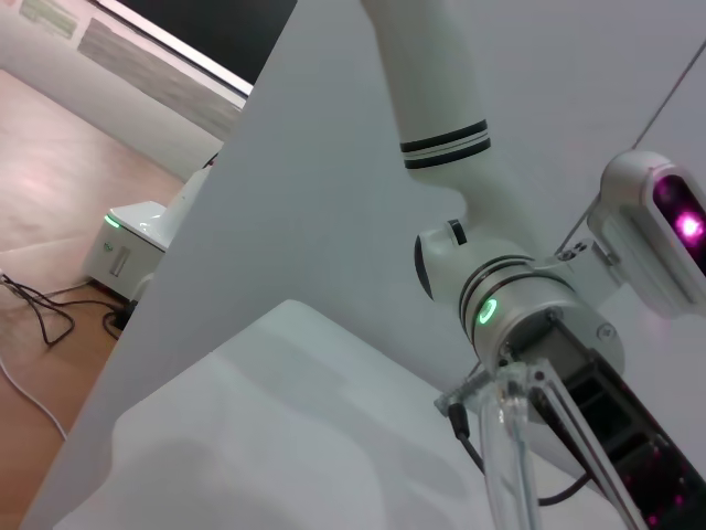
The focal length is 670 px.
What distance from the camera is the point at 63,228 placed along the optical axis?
2391mm

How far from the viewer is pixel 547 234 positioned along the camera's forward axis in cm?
70.4

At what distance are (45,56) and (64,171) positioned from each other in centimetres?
156.2

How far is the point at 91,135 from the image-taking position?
3.507m

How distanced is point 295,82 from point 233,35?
4.611m

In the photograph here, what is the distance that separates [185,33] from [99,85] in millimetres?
1262

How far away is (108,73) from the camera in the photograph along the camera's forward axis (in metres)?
4.179

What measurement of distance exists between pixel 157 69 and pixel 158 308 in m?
4.593

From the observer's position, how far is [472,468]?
1.992ft

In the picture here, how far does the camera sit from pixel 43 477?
1.367 metres

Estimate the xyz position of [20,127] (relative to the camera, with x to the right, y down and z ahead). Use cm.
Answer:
(-153.1, -63.0, 304.0)

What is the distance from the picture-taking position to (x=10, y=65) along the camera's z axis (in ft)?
12.902

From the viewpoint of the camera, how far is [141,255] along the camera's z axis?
2085 mm

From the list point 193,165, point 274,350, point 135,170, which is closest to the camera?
point 274,350

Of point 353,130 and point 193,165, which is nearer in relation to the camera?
point 353,130

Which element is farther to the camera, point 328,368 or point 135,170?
point 135,170

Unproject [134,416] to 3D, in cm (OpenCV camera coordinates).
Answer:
(-13.4, 8.9, 39.9)

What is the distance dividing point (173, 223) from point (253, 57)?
10.475 ft

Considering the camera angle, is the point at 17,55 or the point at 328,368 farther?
the point at 17,55

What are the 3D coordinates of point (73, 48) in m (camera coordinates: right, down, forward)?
(-1.801, -1.377, 4.235)

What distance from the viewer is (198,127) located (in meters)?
4.284

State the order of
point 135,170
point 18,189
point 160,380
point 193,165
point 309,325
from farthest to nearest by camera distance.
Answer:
point 193,165 > point 135,170 > point 18,189 > point 160,380 > point 309,325

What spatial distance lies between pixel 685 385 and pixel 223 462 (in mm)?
523
